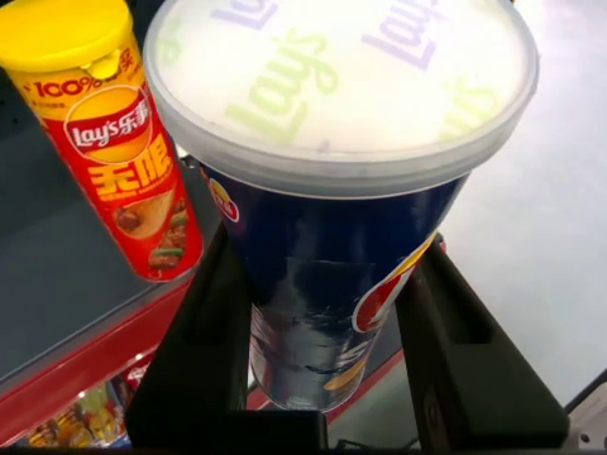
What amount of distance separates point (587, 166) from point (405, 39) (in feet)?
7.020

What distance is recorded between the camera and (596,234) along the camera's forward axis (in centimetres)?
160.6

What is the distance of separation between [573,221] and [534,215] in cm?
15.6

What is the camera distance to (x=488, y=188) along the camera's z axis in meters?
1.707

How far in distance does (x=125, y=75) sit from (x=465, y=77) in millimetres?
193

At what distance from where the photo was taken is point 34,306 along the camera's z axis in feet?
1.092

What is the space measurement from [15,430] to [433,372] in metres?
0.353

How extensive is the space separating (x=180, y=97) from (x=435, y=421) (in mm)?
72

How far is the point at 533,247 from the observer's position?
157.5 centimetres

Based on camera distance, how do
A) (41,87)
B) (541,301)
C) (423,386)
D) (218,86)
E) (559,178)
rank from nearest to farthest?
(218,86) < (423,386) < (41,87) < (541,301) < (559,178)

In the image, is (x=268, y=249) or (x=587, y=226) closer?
(x=268, y=249)

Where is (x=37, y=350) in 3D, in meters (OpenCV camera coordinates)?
(-0.206, 0.096, 0.308)

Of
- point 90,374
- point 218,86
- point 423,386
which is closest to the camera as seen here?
point 218,86

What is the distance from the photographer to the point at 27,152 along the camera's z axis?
1.481 ft

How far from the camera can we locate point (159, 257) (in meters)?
0.311

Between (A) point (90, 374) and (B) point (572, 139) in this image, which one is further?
(B) point (572, 139)

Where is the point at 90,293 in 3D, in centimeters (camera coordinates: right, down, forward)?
(-18.0, 5.6, 33.8)

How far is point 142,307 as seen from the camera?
0.327 m

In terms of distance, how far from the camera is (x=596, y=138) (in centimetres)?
180.7

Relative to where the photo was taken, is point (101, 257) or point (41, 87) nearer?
point (41, 87)

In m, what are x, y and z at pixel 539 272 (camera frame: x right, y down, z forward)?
(0.854, 0.164, 1.522)

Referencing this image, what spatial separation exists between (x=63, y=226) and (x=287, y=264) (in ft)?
1.265

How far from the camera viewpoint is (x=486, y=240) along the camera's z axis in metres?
1.570
